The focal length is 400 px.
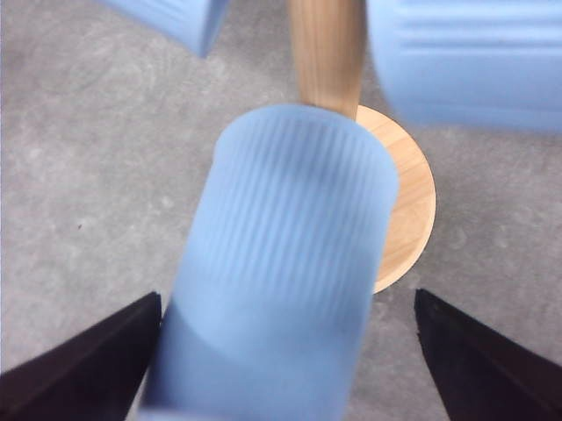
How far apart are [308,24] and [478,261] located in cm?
22.5

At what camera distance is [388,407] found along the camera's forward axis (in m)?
0.245

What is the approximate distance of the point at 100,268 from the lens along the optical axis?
0.284 metres

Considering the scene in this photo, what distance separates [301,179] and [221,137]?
0.034 meters

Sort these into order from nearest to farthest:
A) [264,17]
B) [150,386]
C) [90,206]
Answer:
[150,386] < [90,206] < [264,17]

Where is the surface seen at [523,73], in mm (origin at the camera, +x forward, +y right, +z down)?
(60, 35, -21)

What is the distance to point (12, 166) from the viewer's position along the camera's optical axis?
1.026 ft

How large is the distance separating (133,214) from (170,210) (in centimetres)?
2.8

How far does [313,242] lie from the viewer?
10.0 cm

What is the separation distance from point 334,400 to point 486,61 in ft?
0.270

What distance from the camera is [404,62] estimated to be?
0.226 ft

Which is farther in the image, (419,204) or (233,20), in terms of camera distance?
(233,20)

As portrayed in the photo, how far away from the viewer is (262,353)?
95 mm

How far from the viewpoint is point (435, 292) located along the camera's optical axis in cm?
26.2

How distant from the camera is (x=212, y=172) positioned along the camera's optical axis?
0.118 meters

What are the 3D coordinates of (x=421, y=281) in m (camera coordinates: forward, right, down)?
(0.264, 0.088, 0.048)

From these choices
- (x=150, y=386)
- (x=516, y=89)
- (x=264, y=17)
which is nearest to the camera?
(x=516, y=89)

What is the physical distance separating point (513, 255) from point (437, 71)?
0.239m

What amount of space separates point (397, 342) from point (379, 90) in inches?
7.24

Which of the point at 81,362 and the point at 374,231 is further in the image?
the point at 374,231

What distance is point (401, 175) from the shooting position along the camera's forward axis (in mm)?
273

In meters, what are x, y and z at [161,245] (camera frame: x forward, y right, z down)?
(0.286, -0.092, 0.026)

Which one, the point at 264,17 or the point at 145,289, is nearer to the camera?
the point at 145,289
